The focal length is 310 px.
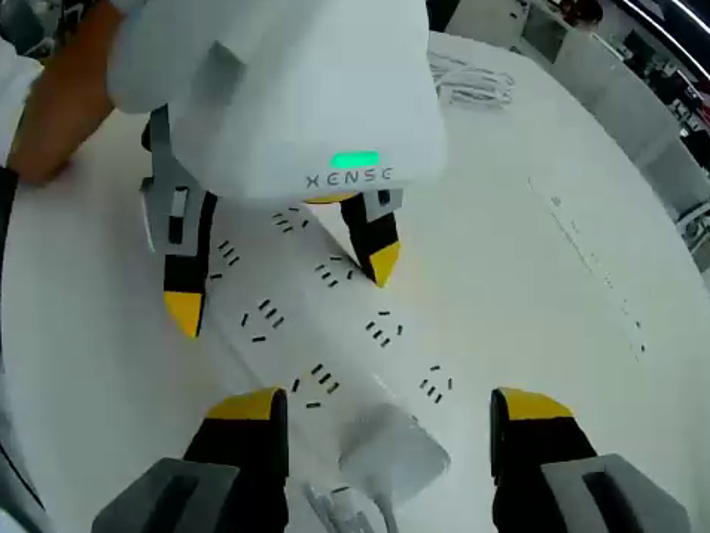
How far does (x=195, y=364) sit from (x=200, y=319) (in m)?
0.03

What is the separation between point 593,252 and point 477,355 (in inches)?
9.71

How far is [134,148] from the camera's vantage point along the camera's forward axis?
22.8cm

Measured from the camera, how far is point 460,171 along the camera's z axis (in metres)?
0.31

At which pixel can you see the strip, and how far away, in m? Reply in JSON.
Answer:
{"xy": [346, 326], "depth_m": 0.186}

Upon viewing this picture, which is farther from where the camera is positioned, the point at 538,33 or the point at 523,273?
the point at 538,33

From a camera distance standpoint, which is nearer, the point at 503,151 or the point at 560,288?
the point at 560,288

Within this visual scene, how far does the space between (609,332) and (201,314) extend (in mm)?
383

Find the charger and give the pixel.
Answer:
(398, 454)

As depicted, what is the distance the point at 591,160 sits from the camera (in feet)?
1.50

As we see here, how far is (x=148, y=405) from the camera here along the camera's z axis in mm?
149

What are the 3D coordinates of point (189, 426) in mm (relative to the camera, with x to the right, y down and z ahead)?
(-101, 94, 151)

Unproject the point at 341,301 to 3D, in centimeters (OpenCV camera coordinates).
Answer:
(-0.8, 2.1, 19.3)

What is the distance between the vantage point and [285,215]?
212 mm

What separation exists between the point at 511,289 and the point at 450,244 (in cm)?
6.9

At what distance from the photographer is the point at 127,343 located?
16.2 cm

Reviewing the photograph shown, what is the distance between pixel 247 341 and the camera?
0.18 meters

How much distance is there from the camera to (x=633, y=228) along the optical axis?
38.8 centimetres

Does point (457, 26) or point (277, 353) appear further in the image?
point (457, 26)
